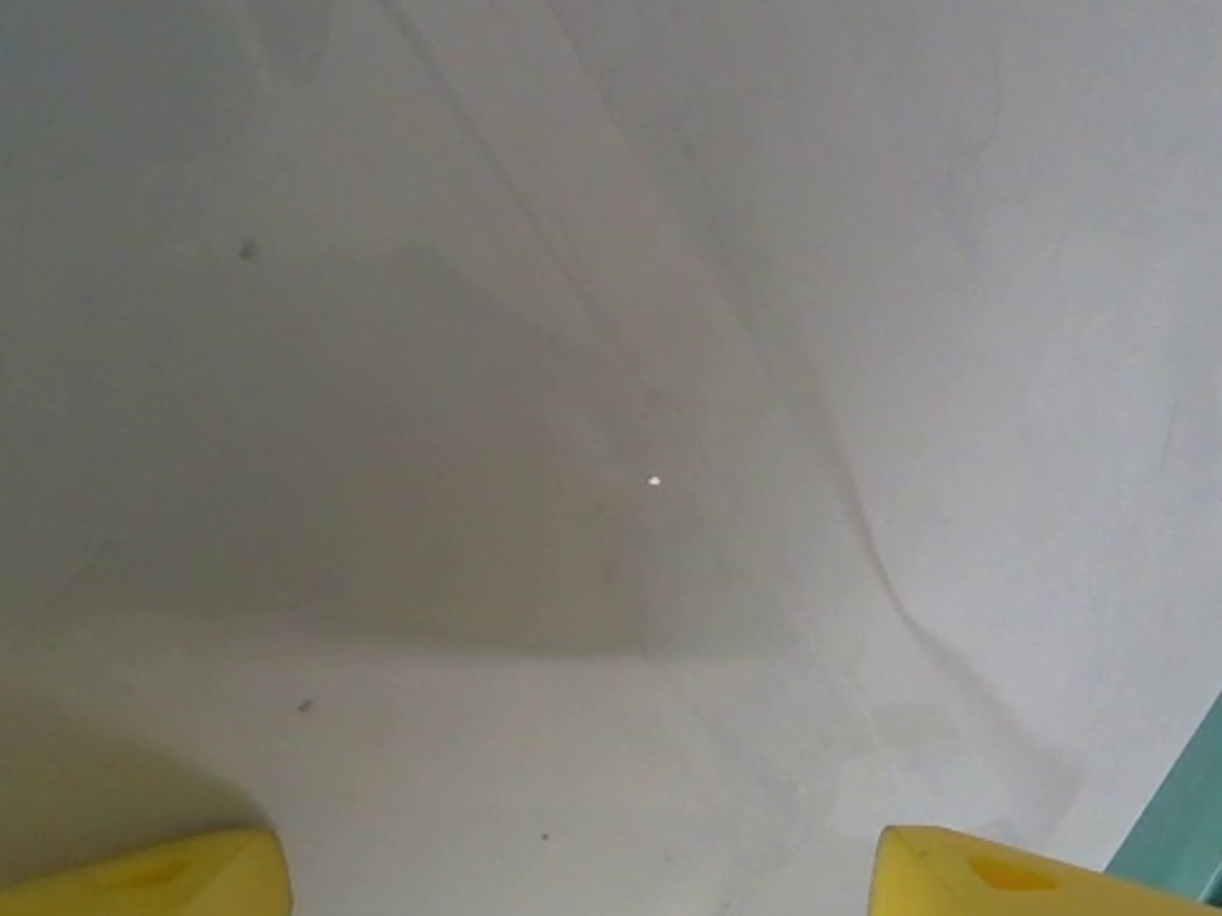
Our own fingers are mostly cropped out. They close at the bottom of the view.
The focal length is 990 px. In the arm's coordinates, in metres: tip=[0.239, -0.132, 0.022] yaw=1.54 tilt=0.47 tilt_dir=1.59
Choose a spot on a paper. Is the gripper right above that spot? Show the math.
Paper: at (573, 407)
Spot straight below the gripper: (521, 805)
Offset right in the image: about 0.006 m
Offset up in the image: about 0.043 m
Image right, in the arm's axes = (cos(yaw), sin(yaw)) = (cos(1.54), sin(1.54)) = (0.031, 1.000)
Image up, in the arm's axes = (-sin(yaw), cos(yaw)) = (-1.000, 0.031)
Move = offset right * image right + offset up * image up = 0.006 * (0.031, 1.000) + 0.043 * (-1.000, 0.031) = (-0.043, 0.007) m
New position = tip + move = (0.239, -0.132) + (-0.043, 0.007) = (0.196, -0.125) m
Length of the move = sqrt((-0.043)^2 + 0.007^2) = 0.044 m
Lined up (within 0.02 m)? 0.044 >= 0.02, so no
